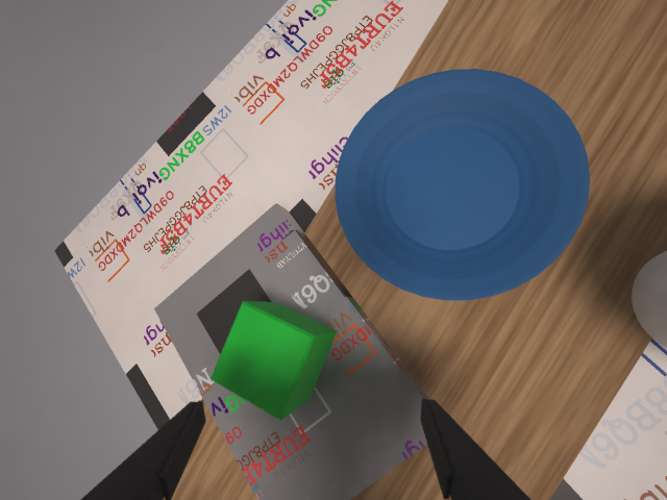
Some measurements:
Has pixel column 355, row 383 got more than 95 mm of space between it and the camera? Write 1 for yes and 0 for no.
1
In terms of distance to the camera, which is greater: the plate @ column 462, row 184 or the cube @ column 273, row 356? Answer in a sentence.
Out of the plate @ column 462, row 184 and the cube @ column 273, row 356, the one further from the camera is the plate.
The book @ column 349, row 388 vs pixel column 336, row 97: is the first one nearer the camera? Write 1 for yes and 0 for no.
1
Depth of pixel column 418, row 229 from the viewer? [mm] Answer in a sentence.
Along the camera's viewing axis, pixel column 418, row 229 is 247 mm out.
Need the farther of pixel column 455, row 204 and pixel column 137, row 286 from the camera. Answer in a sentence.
Between pixel column 137, row 286 and pixel column 455, row 204, the one that lies farther from the camera is pixel column 137, row 286.
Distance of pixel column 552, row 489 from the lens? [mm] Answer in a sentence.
The range from the camera to pixel column 552, row 489 is 207 mm.
